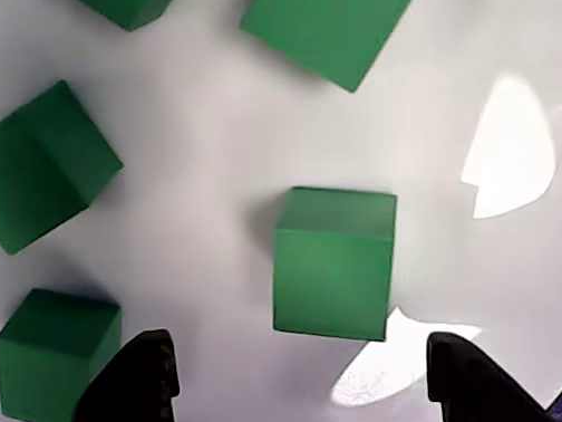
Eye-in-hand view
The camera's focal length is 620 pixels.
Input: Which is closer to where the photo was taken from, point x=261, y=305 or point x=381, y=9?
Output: Pretty sure it's point x=381, y=9.
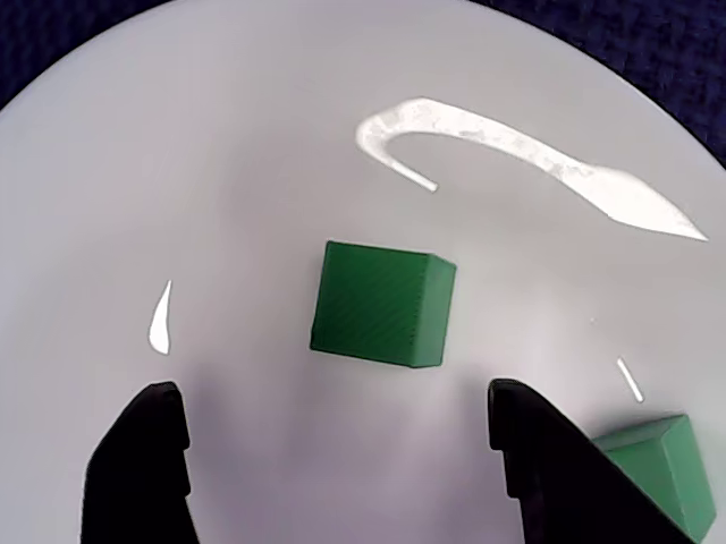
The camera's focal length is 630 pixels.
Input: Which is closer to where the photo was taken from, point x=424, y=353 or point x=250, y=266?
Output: Pretty sure it's point x=424, y=353.
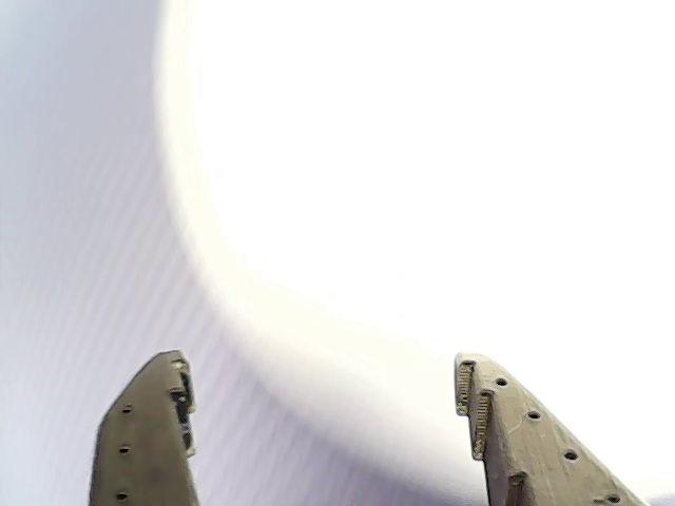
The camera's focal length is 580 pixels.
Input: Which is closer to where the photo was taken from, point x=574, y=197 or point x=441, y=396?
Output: Pretty sure it's point x=574, y=197.
